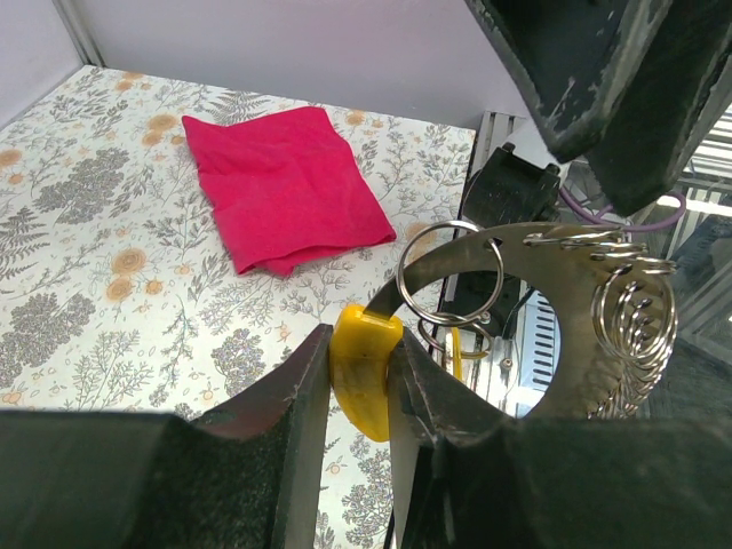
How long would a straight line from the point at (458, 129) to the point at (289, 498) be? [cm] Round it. 69 cm
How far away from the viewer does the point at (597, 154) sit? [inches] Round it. 4 in
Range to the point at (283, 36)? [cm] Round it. 71 cm
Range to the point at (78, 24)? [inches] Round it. 31 in
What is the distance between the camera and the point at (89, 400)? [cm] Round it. 43 cm
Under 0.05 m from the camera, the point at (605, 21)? no
